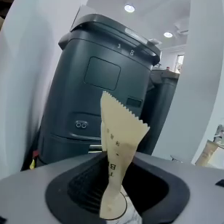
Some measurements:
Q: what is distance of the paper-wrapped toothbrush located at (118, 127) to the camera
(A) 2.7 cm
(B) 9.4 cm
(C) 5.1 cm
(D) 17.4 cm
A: (B) 9.4 cm
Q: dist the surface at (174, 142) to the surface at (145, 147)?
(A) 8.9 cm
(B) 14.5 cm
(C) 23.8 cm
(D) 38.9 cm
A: (D) 38.9 cm
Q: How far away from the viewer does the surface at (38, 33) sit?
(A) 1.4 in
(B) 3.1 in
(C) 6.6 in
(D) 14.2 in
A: (D) 14.2 in
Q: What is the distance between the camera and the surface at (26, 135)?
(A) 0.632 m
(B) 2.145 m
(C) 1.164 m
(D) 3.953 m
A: (A) 0.632 m
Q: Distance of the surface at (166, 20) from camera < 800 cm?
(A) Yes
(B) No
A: (A) Yes
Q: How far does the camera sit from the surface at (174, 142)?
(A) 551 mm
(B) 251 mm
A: (A) 551 mm
